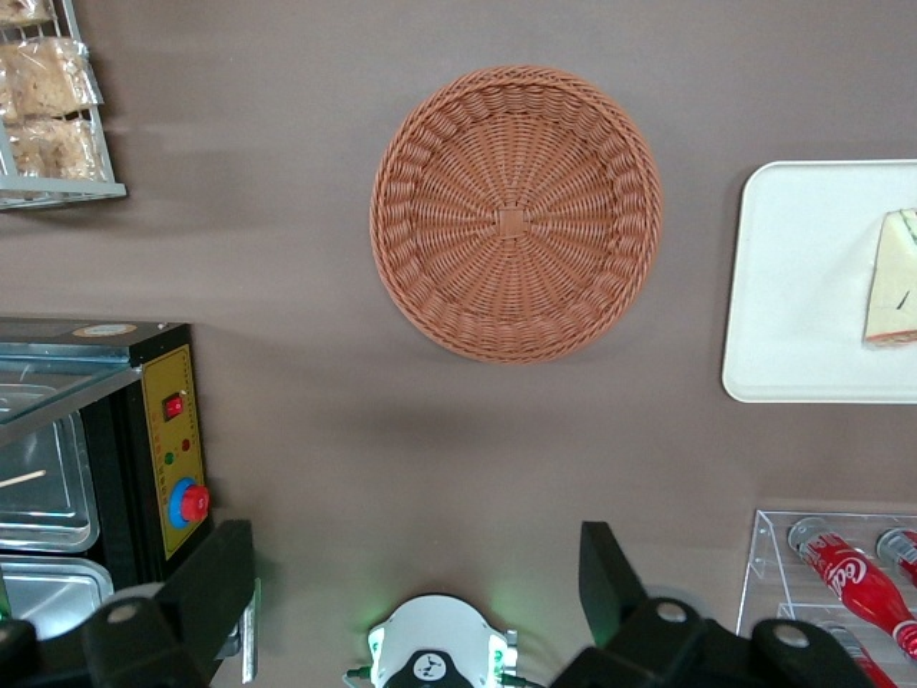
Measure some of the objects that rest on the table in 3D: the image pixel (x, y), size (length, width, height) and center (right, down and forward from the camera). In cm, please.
1. round wicker basket: [516, 211], [28.2, 28.0, 6.0], [5.9, -12.6, 58.4] cm

